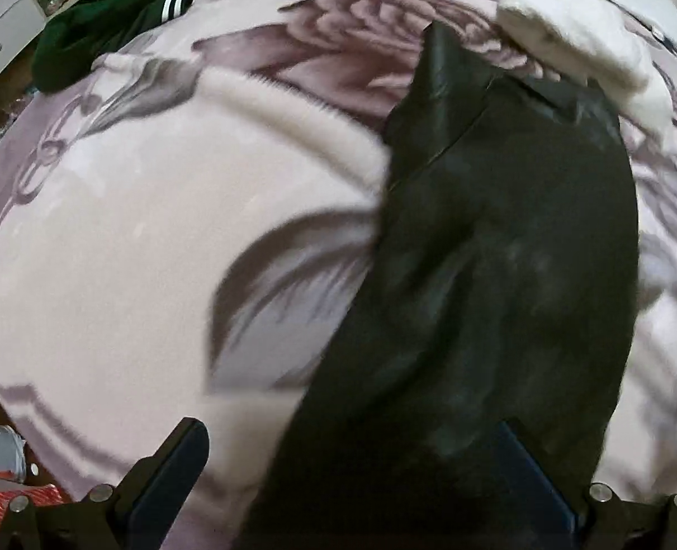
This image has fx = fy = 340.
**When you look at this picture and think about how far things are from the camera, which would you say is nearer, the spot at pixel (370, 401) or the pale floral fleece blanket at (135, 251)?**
the spot at pixel (370, 401)

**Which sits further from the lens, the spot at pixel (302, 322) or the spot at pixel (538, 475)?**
the spot at pixel (302, 322)

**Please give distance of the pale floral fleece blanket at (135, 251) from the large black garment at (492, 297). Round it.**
around 0.25 metres

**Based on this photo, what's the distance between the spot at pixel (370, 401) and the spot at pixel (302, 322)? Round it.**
around 0.06 metres

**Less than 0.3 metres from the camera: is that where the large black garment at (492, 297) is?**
yes

